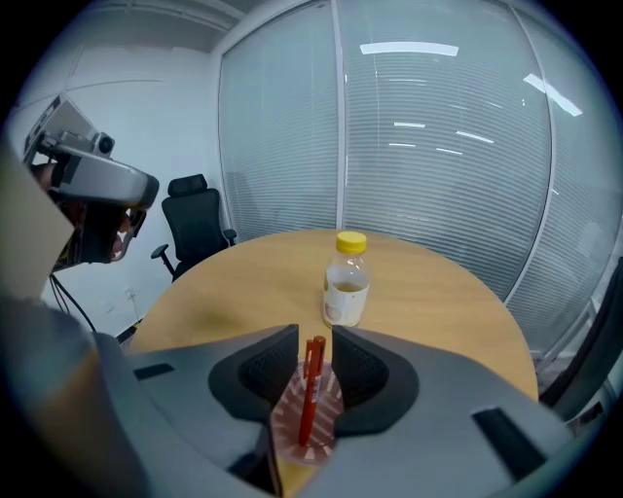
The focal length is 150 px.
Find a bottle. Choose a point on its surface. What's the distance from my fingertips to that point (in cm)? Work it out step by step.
Where the fingertips would meet: pixel (303, 318), depth ≈ 10.7 cm
Bottle: pixel (347, 279), depth ≈ 19.6 cm
Forward = object depth - fingertip depth = 19.6 - 10.7 = 8.9 cm
Right of the fingertips ≈ 5.4 cm
Down from the fingertips ≈ -1.1 cm
Distance = √(forward² + right² + down²) = √(8.9² + 5.4² + (-1.1)²) = 10.5 cm
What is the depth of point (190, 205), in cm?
105.6
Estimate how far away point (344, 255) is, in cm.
19.5
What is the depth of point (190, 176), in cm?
101.6
